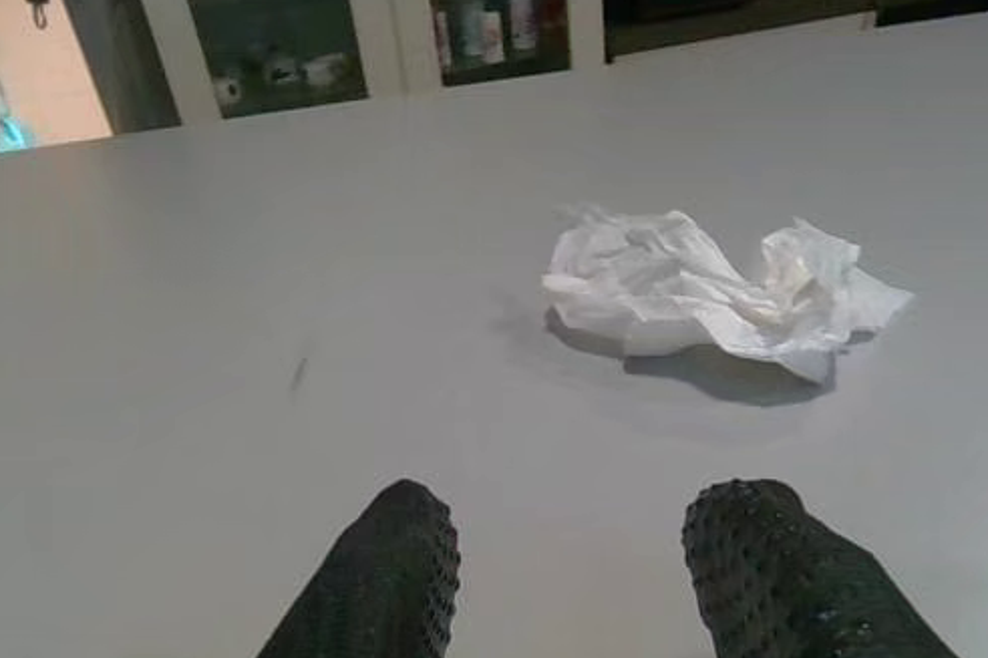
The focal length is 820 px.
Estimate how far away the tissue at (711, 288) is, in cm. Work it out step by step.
Real span ≈ 9.2 cm
Endpoints: (548, 266), (898, 314)
Span in the image = √((898 − 548)² + (314 − 266)²) = 353 px
Distance from the camera = focal length × real span / span in the image = 820 × 9.2 / 353 = 21.4 cm
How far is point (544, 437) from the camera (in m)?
0.197
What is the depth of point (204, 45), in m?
0.960
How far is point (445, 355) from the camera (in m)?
0.235
